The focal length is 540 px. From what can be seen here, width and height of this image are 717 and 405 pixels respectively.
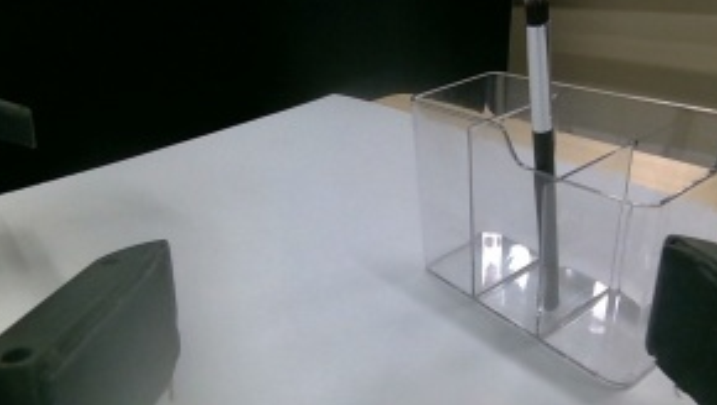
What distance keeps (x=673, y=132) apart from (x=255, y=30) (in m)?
1.165

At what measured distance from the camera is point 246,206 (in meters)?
0.406

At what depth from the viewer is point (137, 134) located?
1.174 metres

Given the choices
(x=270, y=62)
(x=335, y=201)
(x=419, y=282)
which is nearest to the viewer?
(x=419, y=282)

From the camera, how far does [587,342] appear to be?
8.40 inches

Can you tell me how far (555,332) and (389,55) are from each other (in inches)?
51.67

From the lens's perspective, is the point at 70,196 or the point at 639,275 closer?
the point at 639,275

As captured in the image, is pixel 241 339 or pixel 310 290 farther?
pixel 310 290

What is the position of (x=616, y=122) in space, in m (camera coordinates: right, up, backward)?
(0.111, 0.034, -0.230)

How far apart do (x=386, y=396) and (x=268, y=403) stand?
0.167 ft

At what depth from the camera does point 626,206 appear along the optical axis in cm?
17.7

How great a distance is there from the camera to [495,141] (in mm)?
219

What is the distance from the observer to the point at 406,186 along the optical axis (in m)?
0.401

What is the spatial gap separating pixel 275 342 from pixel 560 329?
133 mm

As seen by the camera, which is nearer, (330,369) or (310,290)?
(330,369)

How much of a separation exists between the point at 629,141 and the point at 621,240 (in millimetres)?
62

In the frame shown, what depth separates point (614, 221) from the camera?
0.183m

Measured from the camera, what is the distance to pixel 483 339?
246mm

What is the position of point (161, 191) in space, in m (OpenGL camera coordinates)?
(-0.163, 0.009, -0.449)

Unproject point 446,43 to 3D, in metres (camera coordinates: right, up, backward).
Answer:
(0.219, 0.396, -1.354)

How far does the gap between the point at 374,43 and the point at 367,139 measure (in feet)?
3.275

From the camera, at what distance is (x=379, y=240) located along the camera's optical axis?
336 mm

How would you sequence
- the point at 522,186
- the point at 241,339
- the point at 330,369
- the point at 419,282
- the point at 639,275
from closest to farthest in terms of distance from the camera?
the point at 639,275
the point at 522,186
the point at 330,369
the point at 241,339
the point at 419,282
